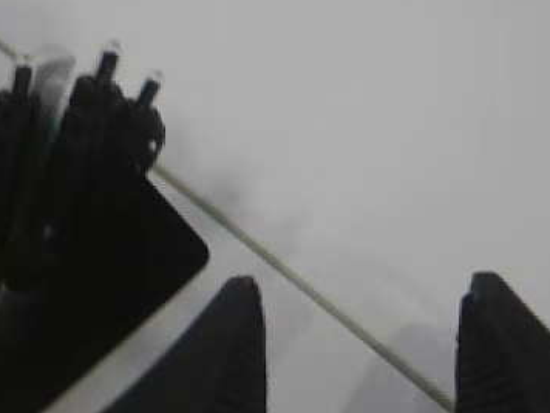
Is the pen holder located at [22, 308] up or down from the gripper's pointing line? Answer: down
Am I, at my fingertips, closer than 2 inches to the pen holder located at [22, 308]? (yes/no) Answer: no
